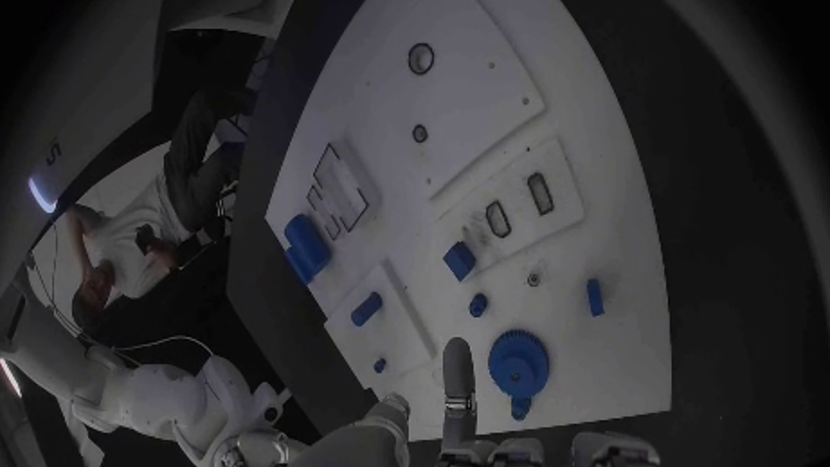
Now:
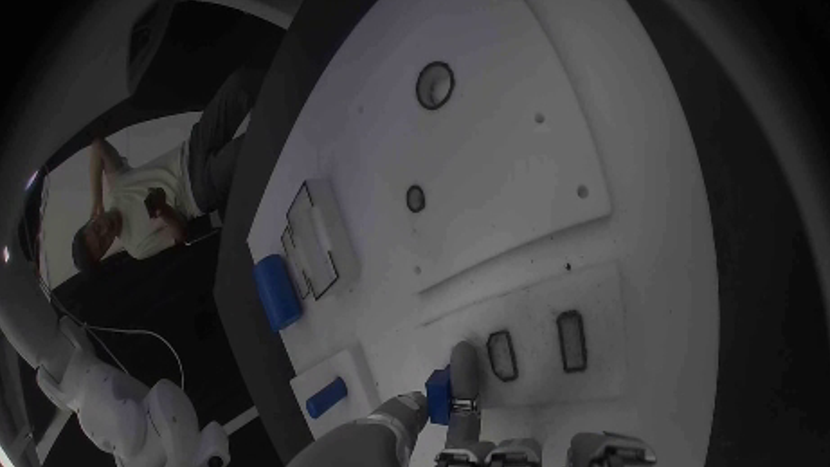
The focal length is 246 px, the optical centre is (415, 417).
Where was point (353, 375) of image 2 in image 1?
[386, 284]
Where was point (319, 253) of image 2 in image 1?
[344, 197]
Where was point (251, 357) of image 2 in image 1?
[275, 331]
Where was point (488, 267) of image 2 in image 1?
[477, 166]
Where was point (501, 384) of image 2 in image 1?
[500, 241]
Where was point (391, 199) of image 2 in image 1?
[401, 138]
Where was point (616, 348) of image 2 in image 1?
[570, 188]
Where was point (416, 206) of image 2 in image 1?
[421, 138]
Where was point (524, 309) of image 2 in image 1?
[505, 182]
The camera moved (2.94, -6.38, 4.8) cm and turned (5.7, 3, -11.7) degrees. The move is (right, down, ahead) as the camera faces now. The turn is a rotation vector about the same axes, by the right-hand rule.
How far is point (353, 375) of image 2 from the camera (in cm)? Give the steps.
In image 1: (386, 284)
Lens distortion: too large to triangulate
Depth by eye: about 19.8 cm
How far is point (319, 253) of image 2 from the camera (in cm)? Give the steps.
In image 1: (344, 197)
Lens distortion: too large to triangulate
Depth by eye: about 15.8 cm
